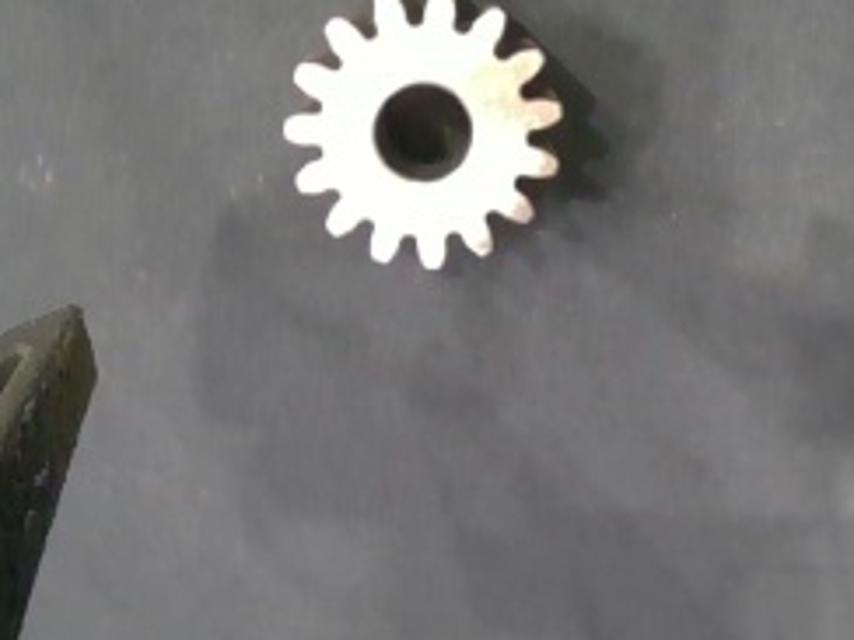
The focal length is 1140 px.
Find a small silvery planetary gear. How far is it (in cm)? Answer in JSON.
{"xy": [425, 124], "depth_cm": 18.6}
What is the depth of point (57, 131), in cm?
19.9
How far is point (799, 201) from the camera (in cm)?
20.1
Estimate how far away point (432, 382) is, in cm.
21.5
